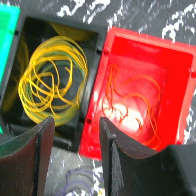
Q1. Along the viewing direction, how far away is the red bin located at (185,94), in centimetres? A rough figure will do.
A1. 22 cm

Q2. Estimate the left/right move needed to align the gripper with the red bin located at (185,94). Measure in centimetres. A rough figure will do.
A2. 13 cm right

